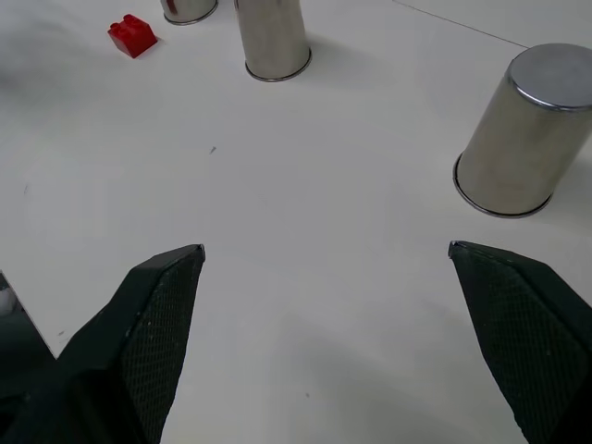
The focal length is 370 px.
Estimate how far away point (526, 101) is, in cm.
16.9
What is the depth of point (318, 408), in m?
0.146
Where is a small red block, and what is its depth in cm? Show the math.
Pixel: (132, 36)
Edge pixels: (116, 46), (147, 24)
Size in the image = sqrt((147 - 116)^2 + (46 - 24)^2) = 38 px
Actual size ≈ 3.8 cm
Distance = focal length * actual size / size in the image = 370 * 3.8 / 38 = 37.0 cm
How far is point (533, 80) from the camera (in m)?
0.170
